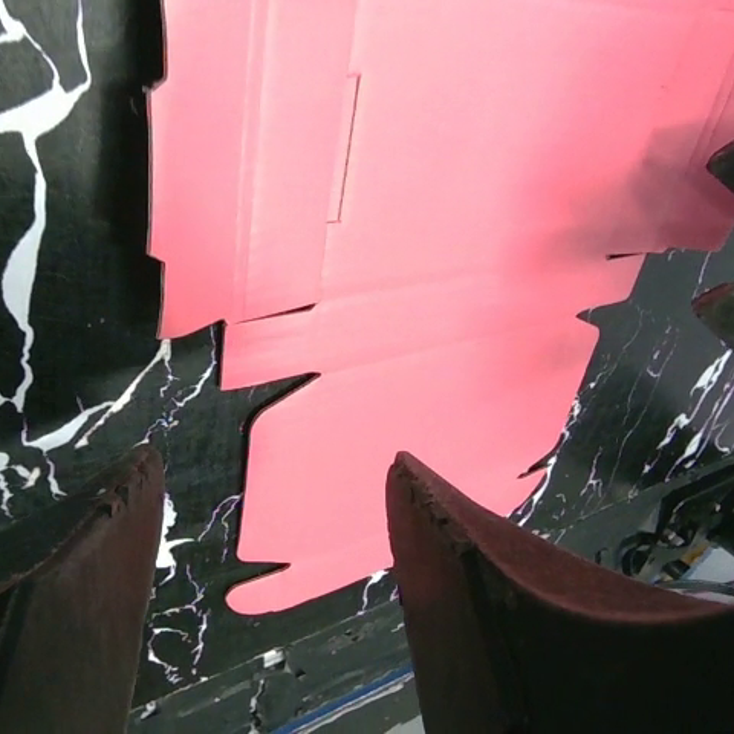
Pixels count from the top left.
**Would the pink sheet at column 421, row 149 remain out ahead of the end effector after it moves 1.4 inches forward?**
Yep.

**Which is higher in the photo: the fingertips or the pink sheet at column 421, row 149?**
The pink sheet at column 421, row 149.

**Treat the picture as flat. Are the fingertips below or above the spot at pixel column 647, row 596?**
Above.

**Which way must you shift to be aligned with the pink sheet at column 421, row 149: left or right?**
Right.

